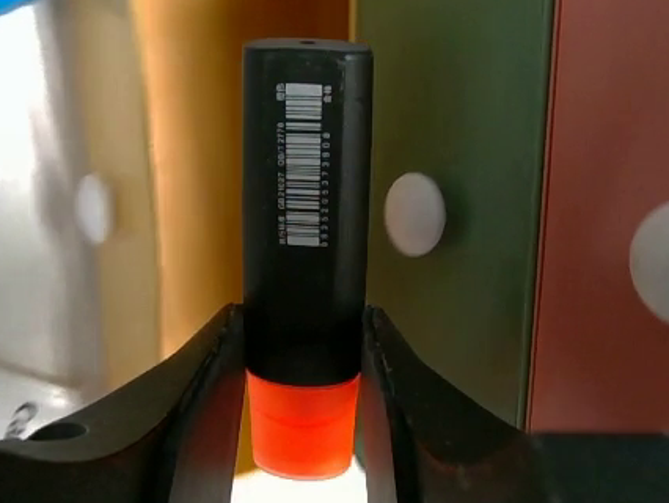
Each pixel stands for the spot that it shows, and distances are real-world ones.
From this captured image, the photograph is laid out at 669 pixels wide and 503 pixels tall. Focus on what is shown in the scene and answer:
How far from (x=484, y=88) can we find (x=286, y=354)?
75 mm

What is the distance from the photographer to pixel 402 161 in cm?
17.0

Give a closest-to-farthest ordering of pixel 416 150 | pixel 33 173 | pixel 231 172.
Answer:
1. pixel 416 150
2. pixel 33 173
3. pixel 231 172

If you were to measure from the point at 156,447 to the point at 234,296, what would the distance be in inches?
7.60

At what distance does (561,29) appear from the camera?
0.401 feet

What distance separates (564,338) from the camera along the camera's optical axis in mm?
130

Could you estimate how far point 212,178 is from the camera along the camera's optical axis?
248 mm

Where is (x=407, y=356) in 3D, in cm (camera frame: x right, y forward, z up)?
(1.3, 11.0, -1.9)

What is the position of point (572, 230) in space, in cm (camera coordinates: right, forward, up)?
(4.8, 12.5, 0.4)

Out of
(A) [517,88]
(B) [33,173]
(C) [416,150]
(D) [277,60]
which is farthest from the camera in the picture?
(B) [33,173]

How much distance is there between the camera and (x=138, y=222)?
0.567 feet

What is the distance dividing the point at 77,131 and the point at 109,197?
0.05 metres

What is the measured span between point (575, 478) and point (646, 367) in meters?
0.09

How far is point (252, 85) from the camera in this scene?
0.12 meters

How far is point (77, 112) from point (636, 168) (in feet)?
0.60

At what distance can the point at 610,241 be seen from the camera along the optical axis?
118 mm

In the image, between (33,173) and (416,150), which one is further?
(33,173)

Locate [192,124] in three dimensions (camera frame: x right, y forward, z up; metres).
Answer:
(-0.055, 0.240, 0.049)

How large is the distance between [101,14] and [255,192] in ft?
0.31

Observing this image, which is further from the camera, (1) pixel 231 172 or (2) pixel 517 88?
(1) pixel 231 172

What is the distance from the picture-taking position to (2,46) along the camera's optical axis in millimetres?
201

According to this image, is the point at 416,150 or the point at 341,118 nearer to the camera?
the point at 341,118

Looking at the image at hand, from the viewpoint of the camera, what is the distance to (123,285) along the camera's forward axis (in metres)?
0.20
